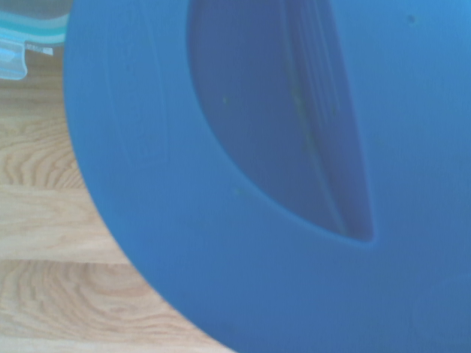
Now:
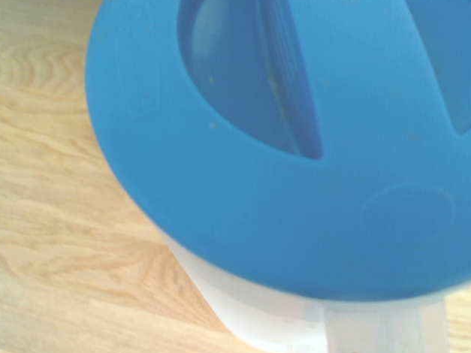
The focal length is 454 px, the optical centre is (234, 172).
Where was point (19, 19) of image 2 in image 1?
out of view
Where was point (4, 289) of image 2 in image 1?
out of view
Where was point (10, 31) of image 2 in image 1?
out of view
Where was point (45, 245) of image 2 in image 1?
out of view
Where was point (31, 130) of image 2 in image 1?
out of view
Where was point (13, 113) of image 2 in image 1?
out of view
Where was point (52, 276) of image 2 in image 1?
out of view
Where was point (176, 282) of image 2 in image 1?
[34, 296]
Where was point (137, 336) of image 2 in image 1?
out of view
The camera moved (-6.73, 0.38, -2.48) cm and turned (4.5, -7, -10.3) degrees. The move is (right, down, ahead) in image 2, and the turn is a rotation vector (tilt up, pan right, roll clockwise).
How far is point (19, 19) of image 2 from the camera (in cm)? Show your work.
In image 1: out of view, so can't triangulate
Depth ≈ 40.5 cm
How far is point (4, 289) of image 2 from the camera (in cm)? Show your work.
In image 1: out of view, so can't triangulate
Depth ≈ 34.4 cm
